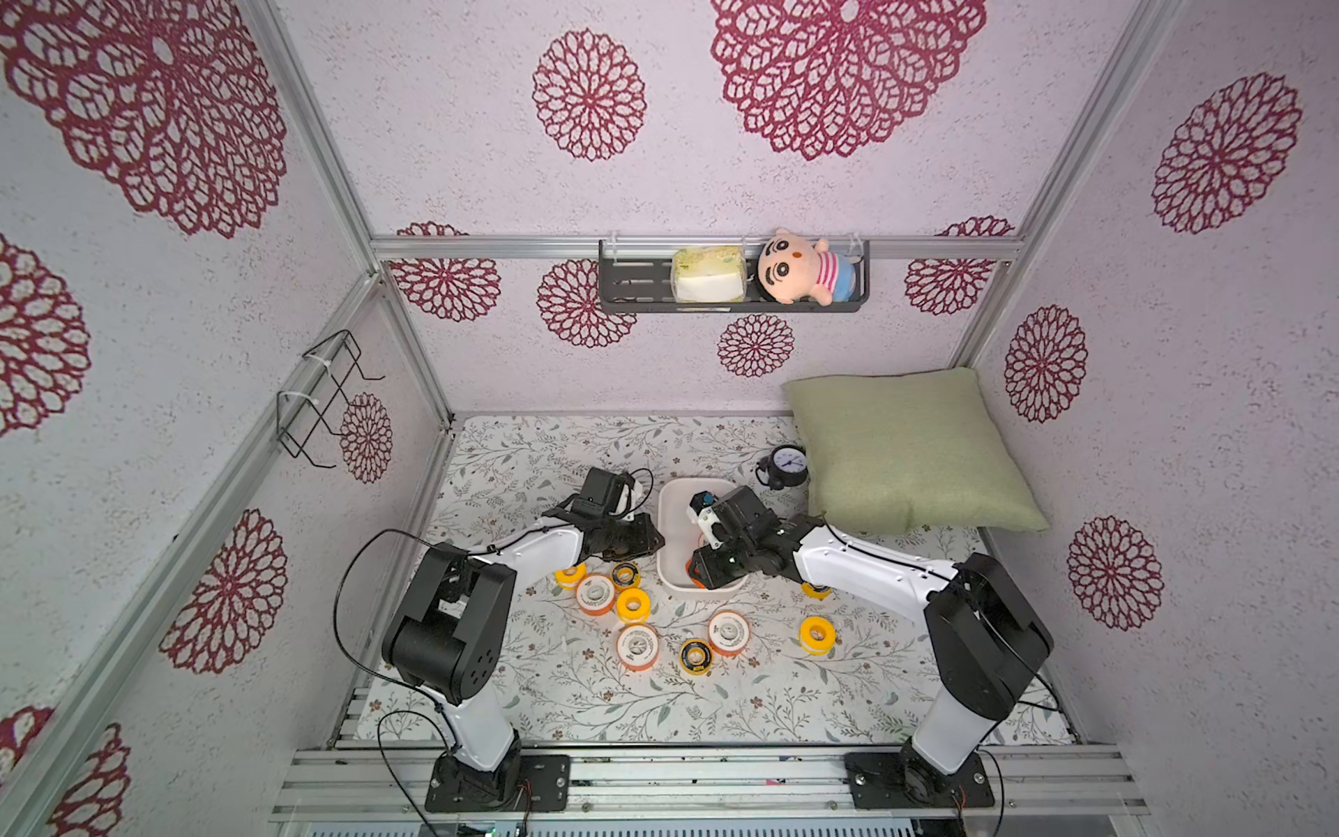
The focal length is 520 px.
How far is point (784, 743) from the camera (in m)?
0.796
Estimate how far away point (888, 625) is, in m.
0.912
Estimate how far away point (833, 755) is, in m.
0.791
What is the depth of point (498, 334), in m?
1.115
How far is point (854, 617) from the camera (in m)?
0.924
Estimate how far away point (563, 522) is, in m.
0.688
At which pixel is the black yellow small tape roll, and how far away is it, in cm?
(627, 576), 96.6 cm
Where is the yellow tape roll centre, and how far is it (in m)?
(641, 615), 0.911 m
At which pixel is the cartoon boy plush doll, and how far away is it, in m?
(790, 268), 0.861 m
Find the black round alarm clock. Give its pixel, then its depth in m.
(787, 465), 1.113 m
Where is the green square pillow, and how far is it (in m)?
(886, 451), 0.984 m
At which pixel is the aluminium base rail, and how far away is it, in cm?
(1035, 775), 77.4 cm
